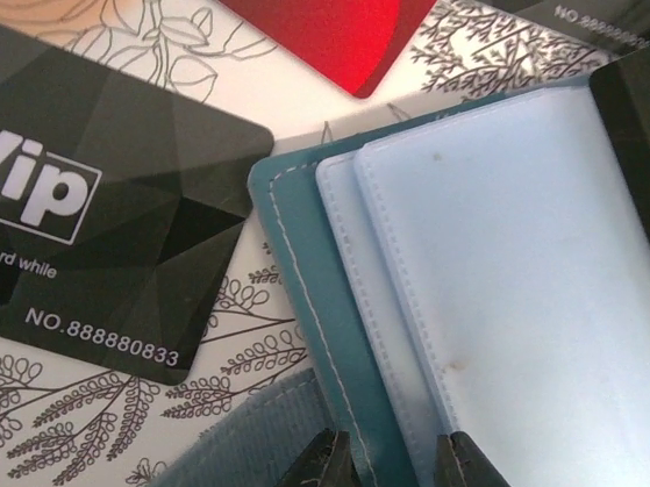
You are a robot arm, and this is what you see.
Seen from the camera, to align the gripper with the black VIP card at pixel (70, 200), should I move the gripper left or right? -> left
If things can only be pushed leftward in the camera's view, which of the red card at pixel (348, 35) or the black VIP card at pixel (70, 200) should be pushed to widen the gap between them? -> the black VIP card
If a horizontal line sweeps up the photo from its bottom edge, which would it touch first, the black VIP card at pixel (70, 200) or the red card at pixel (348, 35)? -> the black VIP card
